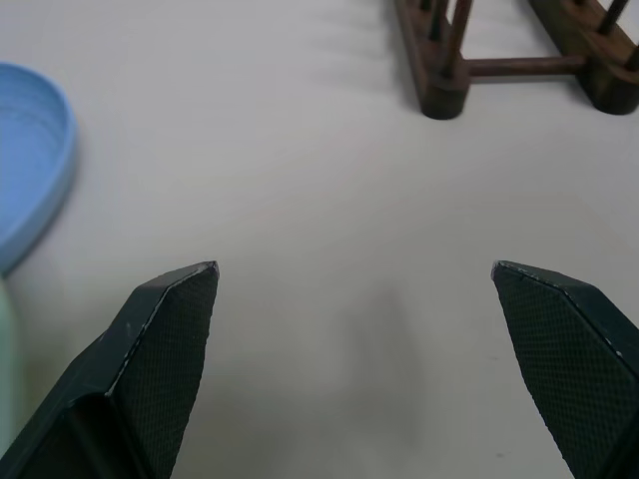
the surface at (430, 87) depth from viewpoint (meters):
0.202
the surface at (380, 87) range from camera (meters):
0.226
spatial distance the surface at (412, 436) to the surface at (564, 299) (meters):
0.066
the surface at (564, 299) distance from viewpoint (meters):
0.074
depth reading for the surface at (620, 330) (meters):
0.065
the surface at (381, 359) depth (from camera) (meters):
0.133
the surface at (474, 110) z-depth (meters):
0.212
